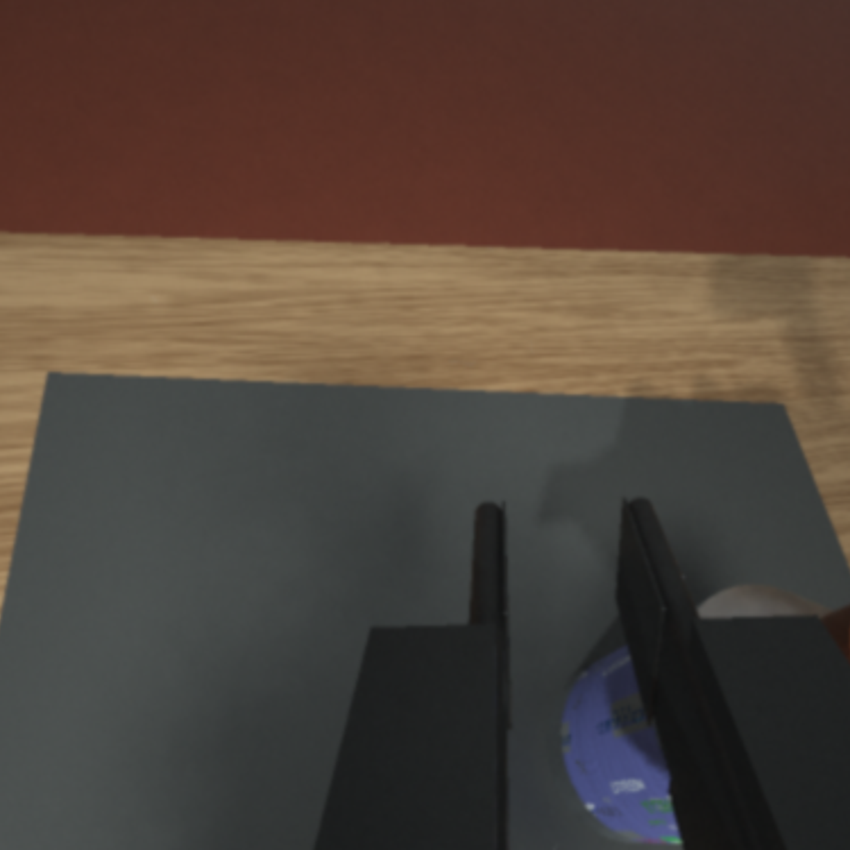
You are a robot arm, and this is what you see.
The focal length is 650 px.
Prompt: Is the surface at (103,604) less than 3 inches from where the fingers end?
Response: No.

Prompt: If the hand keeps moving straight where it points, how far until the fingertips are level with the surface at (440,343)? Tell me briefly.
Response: Close to 7.4 inches.

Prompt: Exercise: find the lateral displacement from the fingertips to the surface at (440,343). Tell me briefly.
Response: Around 1.5 inches left.

